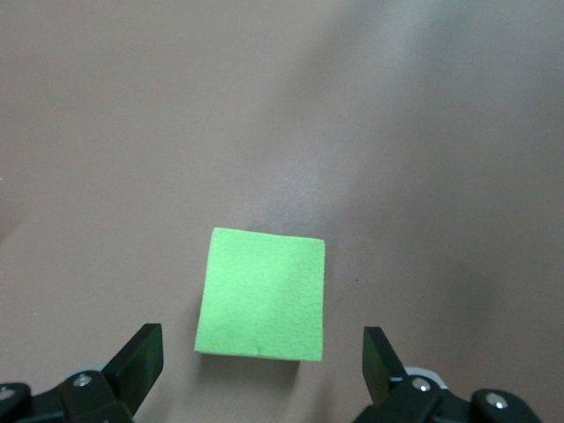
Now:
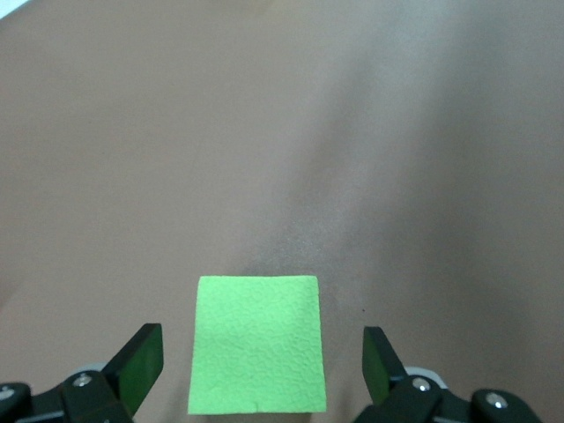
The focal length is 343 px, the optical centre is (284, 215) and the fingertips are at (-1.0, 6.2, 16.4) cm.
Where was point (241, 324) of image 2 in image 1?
[250, 276]
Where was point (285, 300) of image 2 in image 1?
[292, 259]
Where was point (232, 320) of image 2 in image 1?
[242, 270]
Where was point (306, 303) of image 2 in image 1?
[312, 264]
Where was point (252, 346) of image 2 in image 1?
[258, 296]
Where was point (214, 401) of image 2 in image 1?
[219, 341]
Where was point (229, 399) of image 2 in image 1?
[234, 341]
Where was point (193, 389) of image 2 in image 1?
[200, 329]
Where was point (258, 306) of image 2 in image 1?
[267, 261]
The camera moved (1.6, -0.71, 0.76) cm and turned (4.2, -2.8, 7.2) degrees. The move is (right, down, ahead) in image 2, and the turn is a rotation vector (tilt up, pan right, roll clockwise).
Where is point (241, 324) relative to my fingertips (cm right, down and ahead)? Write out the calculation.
Same point in image 1: (250, 276)
Lens distortion: small
With the camera's turn undone = (250, 276) rotated by (-4.2, 2.8, -7.2) degrees = (276, 305)
Shift in x = 276 - 241 = 35 px
Pixels from centre = 276 - 284 = -8 px
Depth = (focal length * move right - pixels from centre * move ahead) / shift = (343 * 1.6 - (-8) * 0.76) / 35 = (548.8 - (-6.08)) / 35 = 554.88 / 35 = 15.9 cm
Right of the camera = (x - centre x) * depth / focal length = (241 - 284) * 15.9 / 343 = -2.0 cm
Down from the camera = (y - centre y) * depth / focal length = (324 - 215) * 15.9 / 343 = 5.1 cm
From the fingertips = (right, down, depth) - fingertips = (-2.0, 5.1, 15.9) - (-1.0, 6.2, 16.4) = (-1.0, -1.1, -0.5) cm
Would the fingertips close on that exact spot? maybe
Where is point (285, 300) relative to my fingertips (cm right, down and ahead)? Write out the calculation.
Same point in image 1: (292, 259)
Lens distortion: small
With the camera's turn undone = (292, 259) rotated by (-4.2, 2.8, -7.2) degrees = (316, 283)
Shift in x = 316 - 285 = 31 px
Pixels from centre = 316 - 284 = 32 px
Depth = (focal length * move right - pixels from centre * move ahead) / shift = (343 * 1.6 - 32 * 0.76) / 31 = (548.8 - 24.32) / 31 = 524.48 / 31 = 16.9 cm
Right of the camera = (x - centre x) * depth / focal length = (285 - 284) * 16.9 / 343 = 0.0 cm
Down from the camera = (y - centre y) * depth / focal length = (300 - 215) * 16.9 / 343 = 4.2 cm
From the fingertips = (right, down, depth) - fingertips = (0.0, 4.2, 16.9) - (-1.0, 6.2, 16.4) = (1.0, -2.0, 0.5) cm
Would the fingertips close on that exact spot? no
